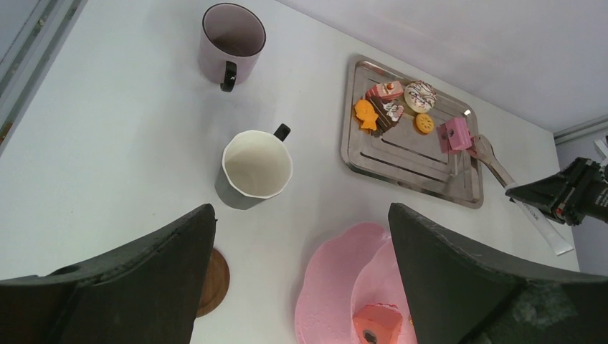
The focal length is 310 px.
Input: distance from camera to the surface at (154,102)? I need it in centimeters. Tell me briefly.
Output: The distance from the camera to the surface at (154,102) is 44.1 cm.
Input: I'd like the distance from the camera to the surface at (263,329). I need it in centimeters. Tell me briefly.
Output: The camera sees the surface at (263,329) at a depth of 41.1 cm.
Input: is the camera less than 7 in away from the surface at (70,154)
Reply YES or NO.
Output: NO
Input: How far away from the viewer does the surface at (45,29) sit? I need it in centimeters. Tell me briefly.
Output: Looking through the camera, the surface at (45,29) is about 41.4 cm away.
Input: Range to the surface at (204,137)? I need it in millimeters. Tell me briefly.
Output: The range from the camera to the surface at (204,137) is 456 mm.
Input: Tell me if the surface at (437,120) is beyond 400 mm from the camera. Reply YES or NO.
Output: YES
